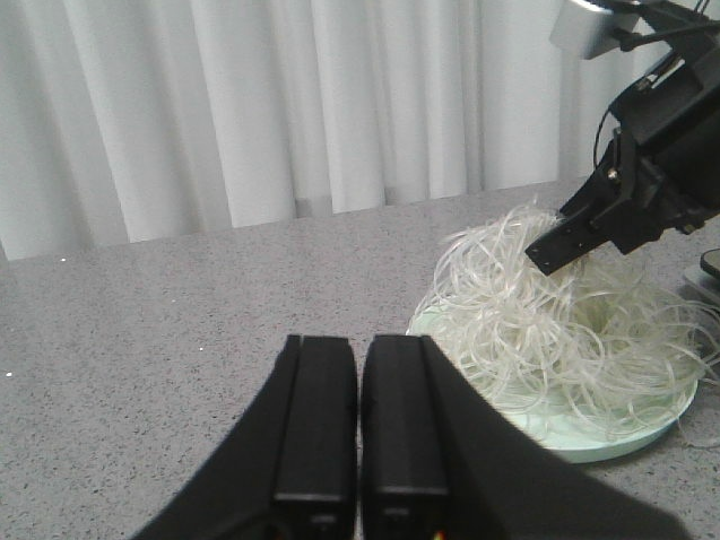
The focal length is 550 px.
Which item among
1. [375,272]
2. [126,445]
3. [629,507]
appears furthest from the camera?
[375,272]

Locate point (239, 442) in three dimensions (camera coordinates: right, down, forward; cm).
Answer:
(-1.7, 2.4, 8.0)

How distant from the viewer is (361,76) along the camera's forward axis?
2.176ft

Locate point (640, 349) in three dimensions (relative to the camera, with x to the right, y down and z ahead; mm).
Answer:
(162, 46, 324)

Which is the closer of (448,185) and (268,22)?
(268,22)

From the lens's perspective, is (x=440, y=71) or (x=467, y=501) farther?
(x=440, y=71)

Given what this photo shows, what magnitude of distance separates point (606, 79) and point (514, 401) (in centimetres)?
54.6

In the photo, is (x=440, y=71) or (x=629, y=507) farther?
(x=440, y=71)

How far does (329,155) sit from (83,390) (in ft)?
1.291

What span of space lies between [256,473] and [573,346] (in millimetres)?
287

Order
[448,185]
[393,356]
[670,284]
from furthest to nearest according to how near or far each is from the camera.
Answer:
[448,185]
[670,284]
[393,356]

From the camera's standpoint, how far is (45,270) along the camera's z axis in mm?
655

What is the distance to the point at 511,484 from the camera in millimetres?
68

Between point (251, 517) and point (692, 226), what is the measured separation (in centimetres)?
27.4

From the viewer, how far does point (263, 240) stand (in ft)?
2.168

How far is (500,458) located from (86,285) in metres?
0.614

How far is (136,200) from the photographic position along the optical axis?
68.7cm

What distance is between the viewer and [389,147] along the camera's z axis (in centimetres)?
73.1

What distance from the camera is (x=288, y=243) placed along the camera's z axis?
644mm

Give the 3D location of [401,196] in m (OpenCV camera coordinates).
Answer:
(0.058, -0.102, 0.757)

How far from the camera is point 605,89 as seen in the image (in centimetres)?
71.8

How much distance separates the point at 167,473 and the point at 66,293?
0.331m

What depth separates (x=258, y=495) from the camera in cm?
7.0
